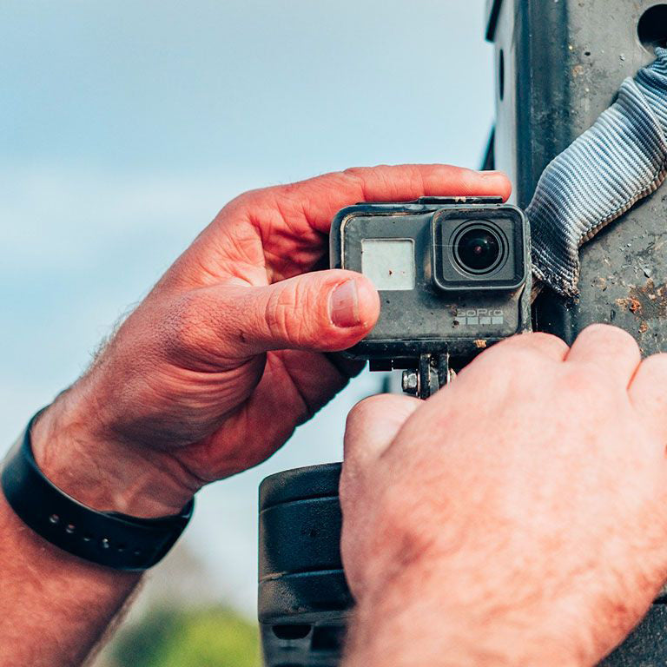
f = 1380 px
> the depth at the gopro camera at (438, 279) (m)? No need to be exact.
~0.43 m
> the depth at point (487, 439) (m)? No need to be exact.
~0.35 m
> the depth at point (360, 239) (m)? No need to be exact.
~0.43 m
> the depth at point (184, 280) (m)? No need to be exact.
~0.50 m
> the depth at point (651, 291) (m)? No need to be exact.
~0.41 m
